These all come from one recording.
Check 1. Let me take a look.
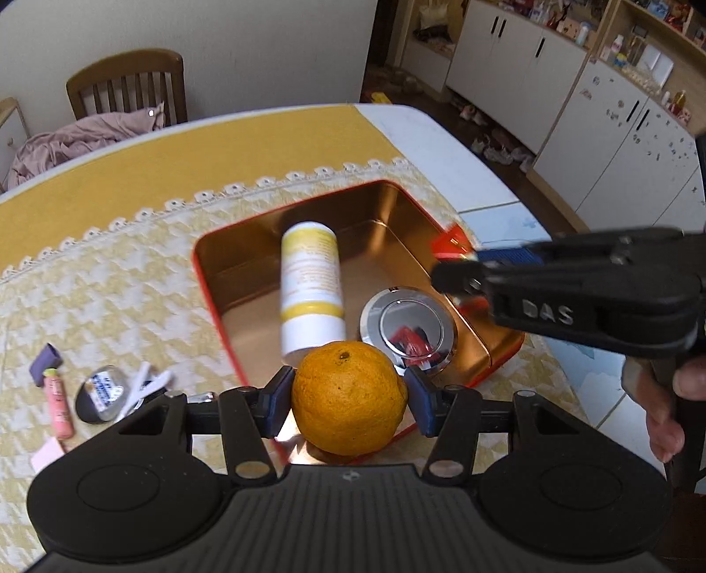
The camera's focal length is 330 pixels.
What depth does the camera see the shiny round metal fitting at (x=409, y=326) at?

~23.6 cm

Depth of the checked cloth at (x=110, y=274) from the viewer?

~25.8 cm

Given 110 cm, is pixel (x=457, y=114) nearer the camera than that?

No

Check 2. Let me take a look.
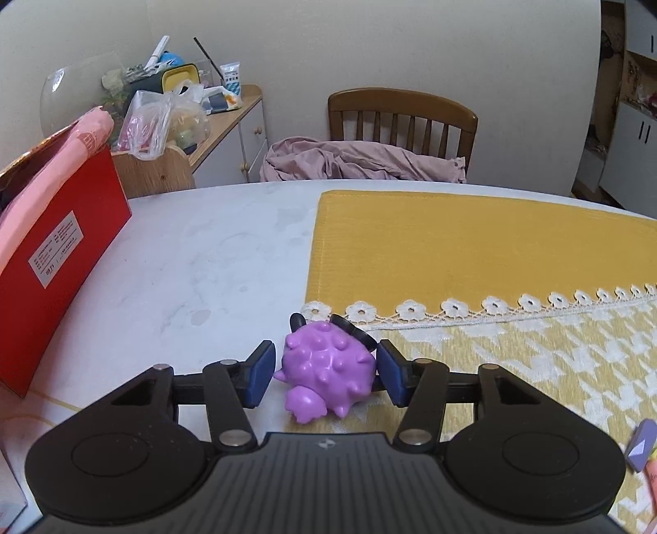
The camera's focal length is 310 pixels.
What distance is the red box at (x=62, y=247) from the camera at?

~21.8 cm

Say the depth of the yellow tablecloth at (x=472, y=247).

~26.4 cm

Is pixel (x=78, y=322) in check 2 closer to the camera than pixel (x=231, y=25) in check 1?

Yes

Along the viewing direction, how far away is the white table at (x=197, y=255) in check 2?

~27.7 cm

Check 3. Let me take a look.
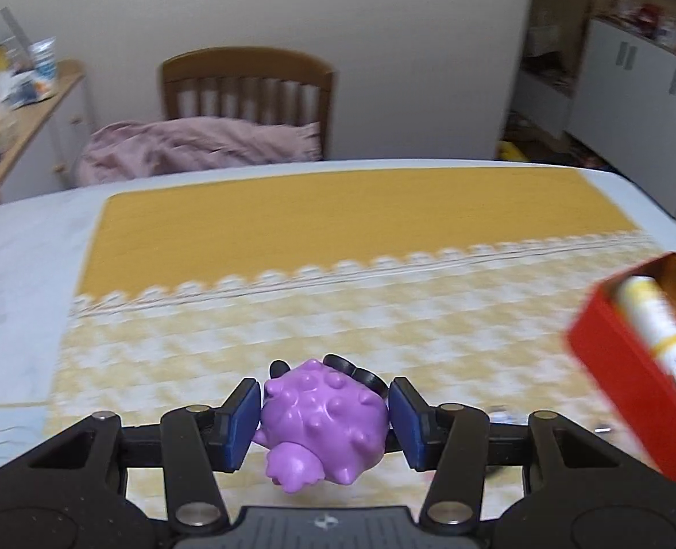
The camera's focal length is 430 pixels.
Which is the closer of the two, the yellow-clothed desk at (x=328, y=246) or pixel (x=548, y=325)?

Pixel (x=548, y=325)

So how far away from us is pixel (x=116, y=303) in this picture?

~33.3 cm

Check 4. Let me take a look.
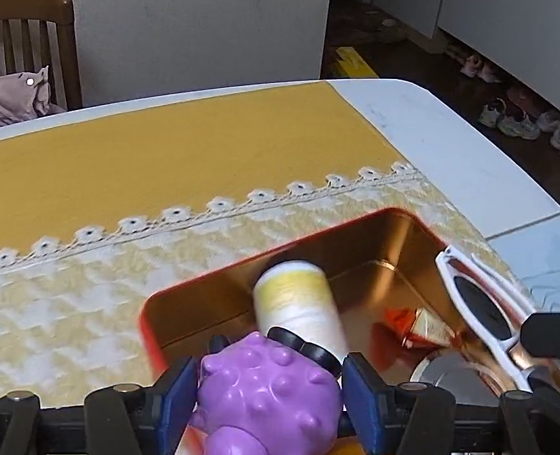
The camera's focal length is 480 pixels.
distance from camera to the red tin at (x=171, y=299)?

~25.1 cm

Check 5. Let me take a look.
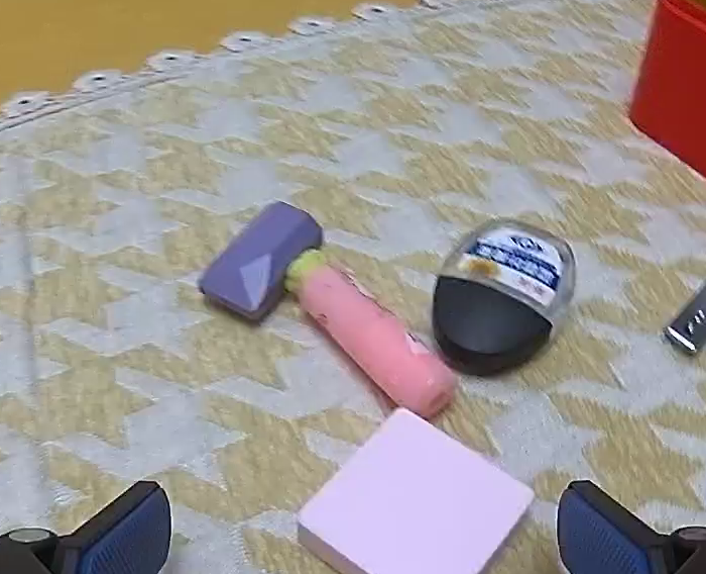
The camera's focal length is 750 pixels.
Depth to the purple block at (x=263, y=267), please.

~22.0 cm

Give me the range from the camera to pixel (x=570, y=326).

~22.3 cm

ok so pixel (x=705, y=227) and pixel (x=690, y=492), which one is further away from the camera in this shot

Pixel (x=705, y=227)

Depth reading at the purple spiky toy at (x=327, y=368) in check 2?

~13.7 cm

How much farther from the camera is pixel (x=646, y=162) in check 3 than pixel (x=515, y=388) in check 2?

175.7 cm

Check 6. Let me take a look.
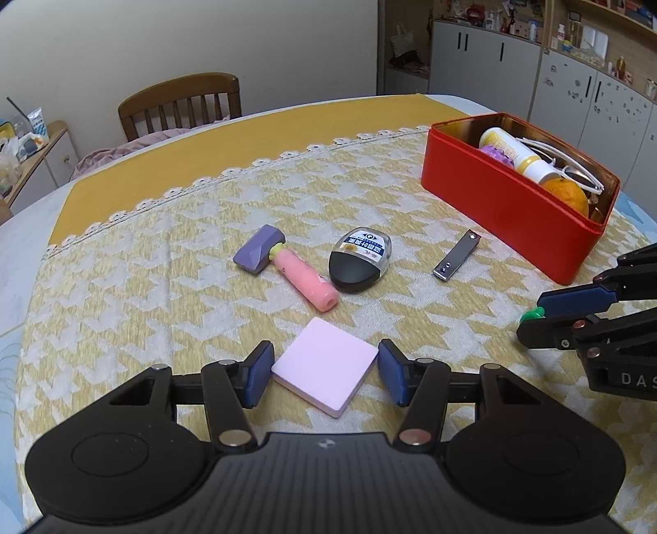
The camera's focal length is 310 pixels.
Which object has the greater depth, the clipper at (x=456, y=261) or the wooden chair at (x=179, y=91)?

The wooden chair

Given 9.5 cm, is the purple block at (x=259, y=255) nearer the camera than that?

No

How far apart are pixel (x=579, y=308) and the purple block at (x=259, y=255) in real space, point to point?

~21.2 cm

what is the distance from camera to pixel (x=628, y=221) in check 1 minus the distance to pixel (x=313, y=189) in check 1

~90.9 cm

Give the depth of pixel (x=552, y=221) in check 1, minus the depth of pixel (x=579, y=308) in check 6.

147.8 cm

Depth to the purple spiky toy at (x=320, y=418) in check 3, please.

~13.4 cm

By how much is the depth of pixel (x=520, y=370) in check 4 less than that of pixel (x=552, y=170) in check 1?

145.7 cm

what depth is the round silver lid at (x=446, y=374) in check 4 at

~25.0 cm

